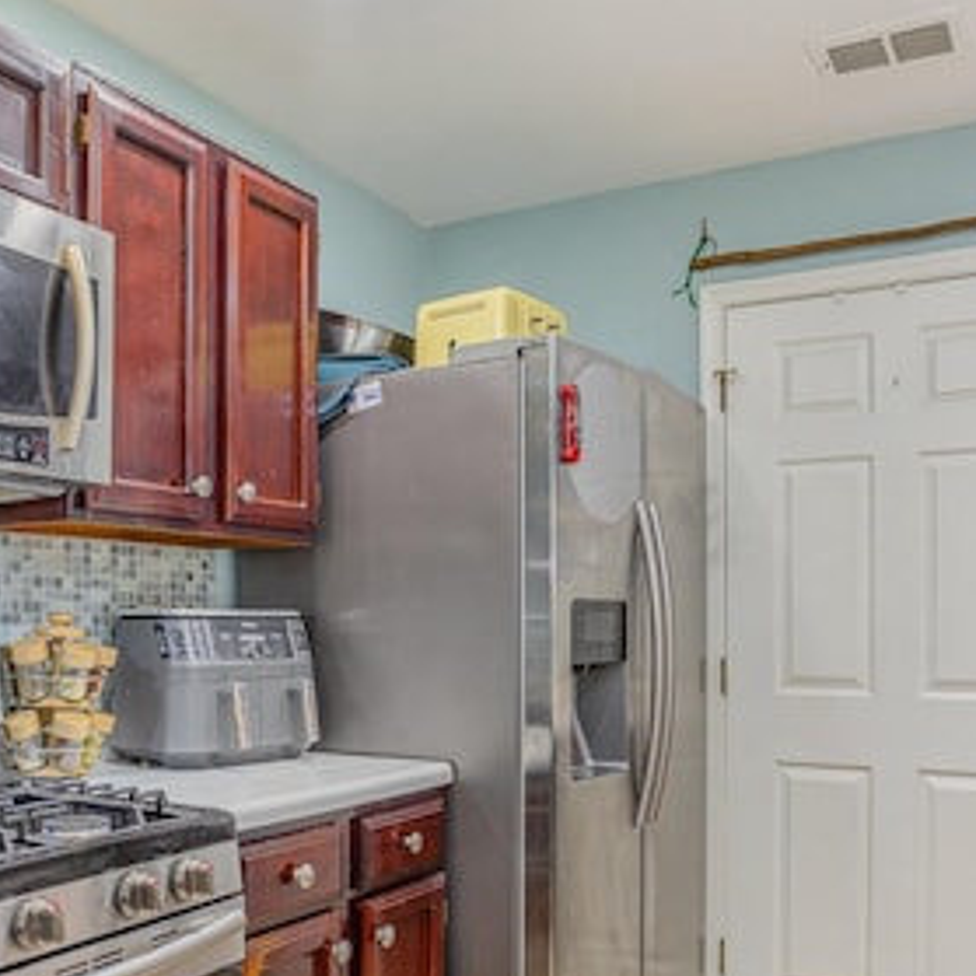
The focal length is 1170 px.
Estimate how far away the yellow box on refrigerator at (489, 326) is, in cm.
280.7
